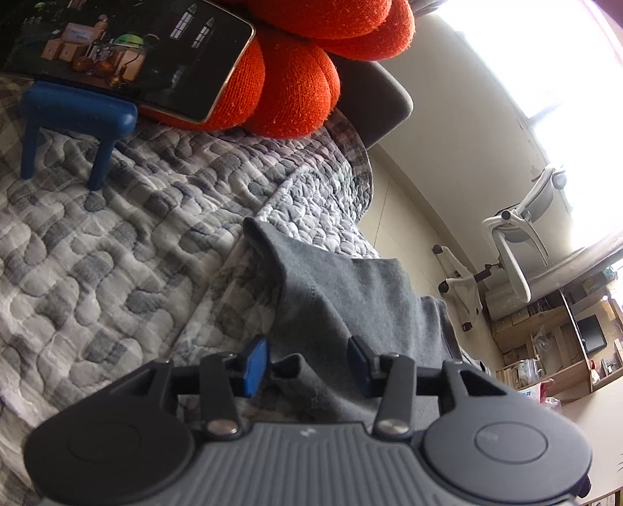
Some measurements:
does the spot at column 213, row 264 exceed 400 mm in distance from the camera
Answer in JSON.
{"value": false}
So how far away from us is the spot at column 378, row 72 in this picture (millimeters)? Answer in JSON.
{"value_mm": 378}
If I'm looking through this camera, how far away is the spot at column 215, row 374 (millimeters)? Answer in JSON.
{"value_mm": 84}
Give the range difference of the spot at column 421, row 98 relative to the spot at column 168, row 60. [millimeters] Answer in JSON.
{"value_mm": 1405}
